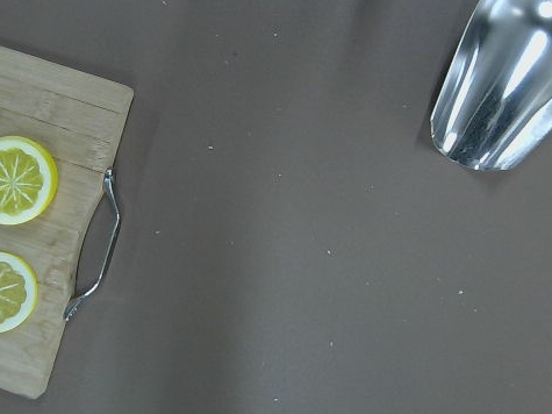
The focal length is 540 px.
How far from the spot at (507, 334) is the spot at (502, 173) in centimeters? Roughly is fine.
12
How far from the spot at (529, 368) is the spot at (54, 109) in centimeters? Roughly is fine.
40
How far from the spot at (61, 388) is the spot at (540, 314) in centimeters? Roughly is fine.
36
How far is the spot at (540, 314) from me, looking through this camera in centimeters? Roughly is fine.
40
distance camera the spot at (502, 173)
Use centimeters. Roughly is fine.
40
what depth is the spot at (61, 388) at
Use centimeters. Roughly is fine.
41
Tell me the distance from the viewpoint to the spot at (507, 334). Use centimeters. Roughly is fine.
40
